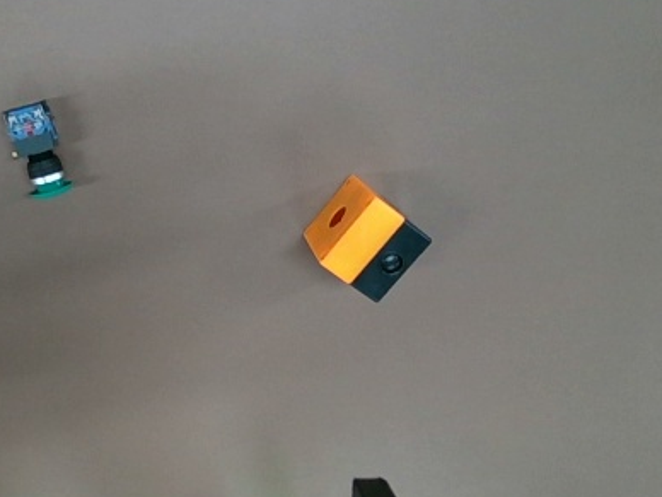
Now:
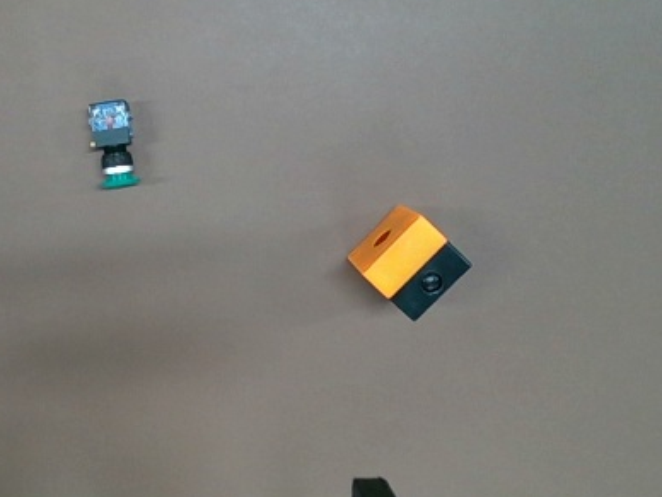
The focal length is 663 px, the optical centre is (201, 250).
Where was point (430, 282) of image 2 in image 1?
[390, 262]
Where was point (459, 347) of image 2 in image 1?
[424, 306]
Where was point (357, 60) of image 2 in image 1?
[293, 24]
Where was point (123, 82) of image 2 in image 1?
[38, 78]
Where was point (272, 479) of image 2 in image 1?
[250, 450]
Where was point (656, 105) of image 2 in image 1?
[617, 37]
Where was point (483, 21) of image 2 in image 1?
out of view
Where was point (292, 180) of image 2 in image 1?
[237, 161]
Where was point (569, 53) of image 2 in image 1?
out of view
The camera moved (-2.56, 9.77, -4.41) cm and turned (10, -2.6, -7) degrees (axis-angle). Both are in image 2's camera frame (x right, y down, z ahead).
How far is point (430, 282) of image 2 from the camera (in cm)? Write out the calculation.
Same point in image 1: (390, 262)
Lens distortion: small
Without the rotation = (390, 262) rotated by (-10, 2.6, 7) degrees = (417, 406)
Disparity in y = 406 - 282 = 124 px
Pixels from centre = 406 - 250 = 156 px
Depth = (focal length · move down - pixels from centre · move ahead) / disparity = (663 · 9.77 - 156 · (-4.41)) / 124 = (6477.51 - (-687.96)) / 124 = 7165.47 / 124 = 57.8 cm
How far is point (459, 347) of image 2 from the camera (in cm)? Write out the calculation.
Same point in image 1: (424, 306)
Lens distortion: small
Without the rotation = (424, 306) rotated by (-10, 2.6, 7) degrees = (450, 458)
Disparity in y = 458 - 347 = 111 px
Pixels from centre = 458 - 250 = 208 px
Depth = (focal length · move down - pixels from centre · move ahead) / disparity = (663 · 9.77 - 208 · (-4.41)) / 111 = (6477.51 - (-917.28)) / 111 = 7394.79 / 111 = 66.6 cm
